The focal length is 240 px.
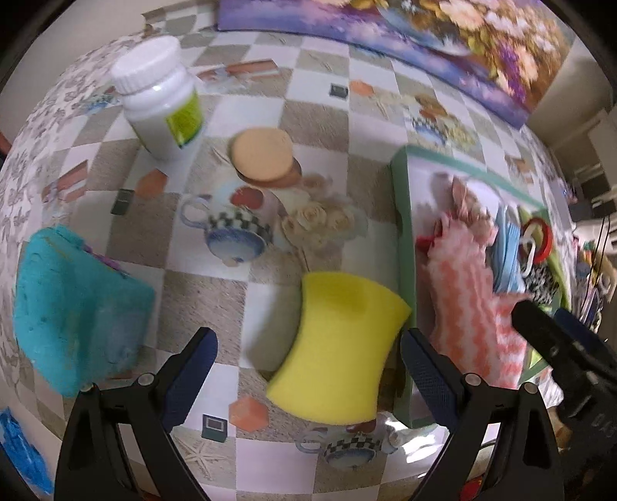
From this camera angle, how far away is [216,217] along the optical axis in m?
0.166

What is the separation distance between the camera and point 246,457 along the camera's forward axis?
0.450ft

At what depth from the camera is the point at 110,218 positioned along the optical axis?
0.494 feet

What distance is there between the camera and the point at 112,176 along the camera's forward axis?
0.156 meters

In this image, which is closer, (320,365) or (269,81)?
(320,365)

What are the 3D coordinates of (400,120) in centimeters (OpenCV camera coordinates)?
(10.4, -16.0, 21.2)

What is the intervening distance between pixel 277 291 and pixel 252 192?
79 millimetres

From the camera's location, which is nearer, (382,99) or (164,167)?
(164,167)

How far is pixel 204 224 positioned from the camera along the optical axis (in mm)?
164

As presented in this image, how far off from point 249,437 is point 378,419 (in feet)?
0.341

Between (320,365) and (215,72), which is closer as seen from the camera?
(320,365)

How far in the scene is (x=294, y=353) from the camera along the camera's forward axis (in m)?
0.133

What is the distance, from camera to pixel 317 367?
0.130 m

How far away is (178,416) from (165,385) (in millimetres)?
13

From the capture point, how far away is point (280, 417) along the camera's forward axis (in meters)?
0.148

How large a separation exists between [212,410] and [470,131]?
0.432m

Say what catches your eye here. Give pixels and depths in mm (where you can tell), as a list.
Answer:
- round tan puff (262, 154): 177 mm
- teal cloth (73, 308)
- yellow sponge (339, 347): 134 mm
- green-rimmed tray (403, 239): 171 mm
- white pill bottle (162, 100): 104 mm

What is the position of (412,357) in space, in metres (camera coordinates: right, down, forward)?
(0.049, 0.043, 0.096)
